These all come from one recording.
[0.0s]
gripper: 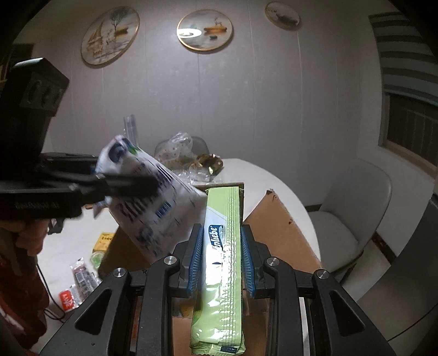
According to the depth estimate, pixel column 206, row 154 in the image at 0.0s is 73.1 centimetres from the camera.
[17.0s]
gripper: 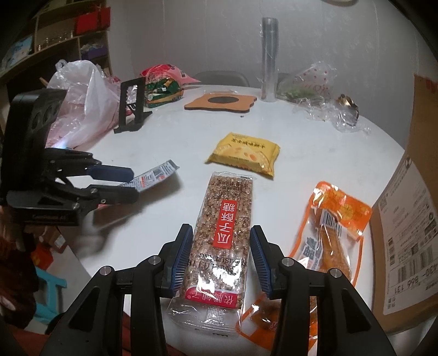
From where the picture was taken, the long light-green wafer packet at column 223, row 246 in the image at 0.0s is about 10.9 centimetres away.
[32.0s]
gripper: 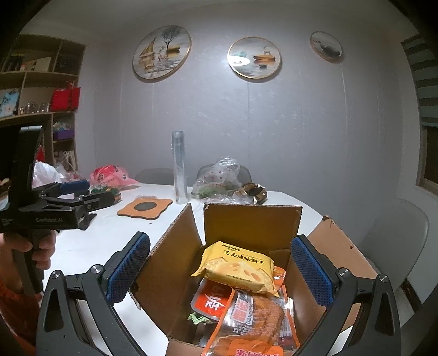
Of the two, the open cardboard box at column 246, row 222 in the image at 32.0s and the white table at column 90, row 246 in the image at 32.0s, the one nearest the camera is the open cardboard box.
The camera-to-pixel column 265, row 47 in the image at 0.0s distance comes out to 90.8 centimetres.
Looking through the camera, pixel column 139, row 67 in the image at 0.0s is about 92.8 centimetres away.
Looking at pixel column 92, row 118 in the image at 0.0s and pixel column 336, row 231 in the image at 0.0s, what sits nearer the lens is pixel column 336, row 231 in the image at 0.0s.
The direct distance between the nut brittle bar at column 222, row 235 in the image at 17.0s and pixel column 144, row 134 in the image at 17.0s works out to 30.6 centimetres.
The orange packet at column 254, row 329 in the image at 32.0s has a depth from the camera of 10.7 centimetres.
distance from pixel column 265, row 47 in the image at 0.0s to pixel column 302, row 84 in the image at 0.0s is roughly 42.3 centimetres
